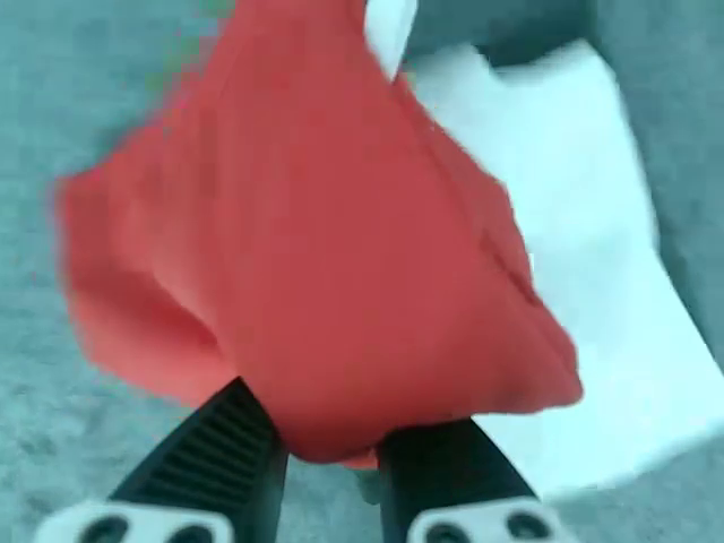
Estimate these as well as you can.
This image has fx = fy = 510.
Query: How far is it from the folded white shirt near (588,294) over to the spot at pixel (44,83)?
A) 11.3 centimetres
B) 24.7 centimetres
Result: B
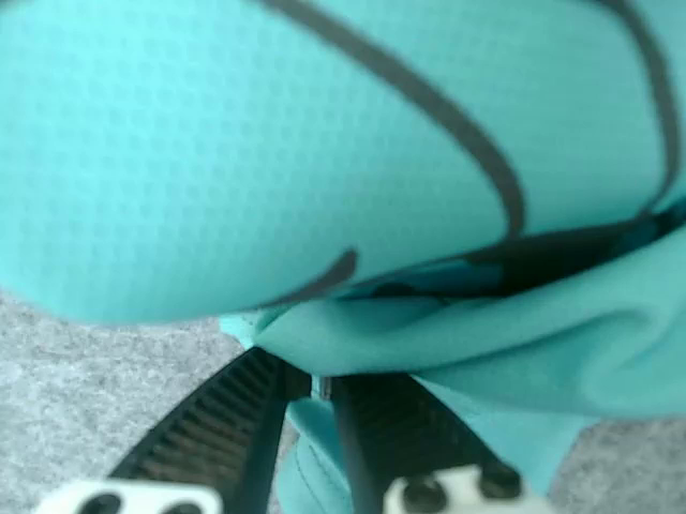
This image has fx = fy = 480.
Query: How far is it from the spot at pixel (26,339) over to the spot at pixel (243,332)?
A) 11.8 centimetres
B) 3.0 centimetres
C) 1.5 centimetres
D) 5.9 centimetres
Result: D
